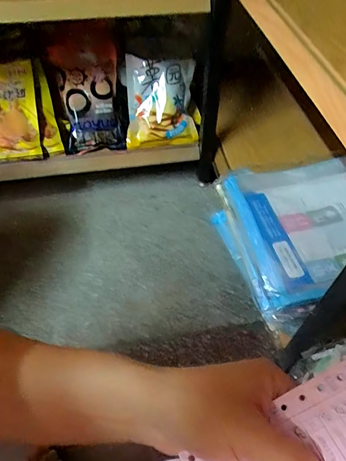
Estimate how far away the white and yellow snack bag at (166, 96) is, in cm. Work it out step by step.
Edge pixels: (132, 54), (132, 149)
Real span ≈ 22.5 cm
Apparent span = 149 - 54 = 95 px
Focal length ≈ 360 px
Depth = focal length * real span / apparent span = 360 * 22.5 / 95 = 85.3 cm
